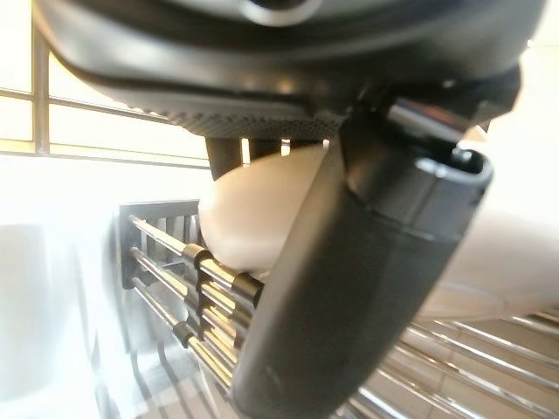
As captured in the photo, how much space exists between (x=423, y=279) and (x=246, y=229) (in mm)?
65

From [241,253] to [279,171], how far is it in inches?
1.44

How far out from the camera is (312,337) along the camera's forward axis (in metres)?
0.072

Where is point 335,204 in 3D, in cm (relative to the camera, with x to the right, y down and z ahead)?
(1.0, -0.4, 6.0)

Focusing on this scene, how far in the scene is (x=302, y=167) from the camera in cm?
9.5

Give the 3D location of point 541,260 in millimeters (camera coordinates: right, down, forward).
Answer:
(91, 14, 98)

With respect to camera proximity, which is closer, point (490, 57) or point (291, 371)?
point (490, 57)

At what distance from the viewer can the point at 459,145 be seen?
63mm

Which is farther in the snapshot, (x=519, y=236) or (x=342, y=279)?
(x=519, y=236)

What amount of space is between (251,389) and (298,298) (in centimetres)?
4.6

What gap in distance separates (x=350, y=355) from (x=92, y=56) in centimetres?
8.7

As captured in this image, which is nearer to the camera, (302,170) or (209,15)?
(209,15)

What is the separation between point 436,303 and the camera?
106mm

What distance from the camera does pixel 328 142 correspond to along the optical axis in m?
0.092

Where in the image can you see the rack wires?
(201, 297)

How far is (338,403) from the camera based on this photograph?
0.084 meters

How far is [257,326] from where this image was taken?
8.5 centimetres

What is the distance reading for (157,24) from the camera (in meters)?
0.041
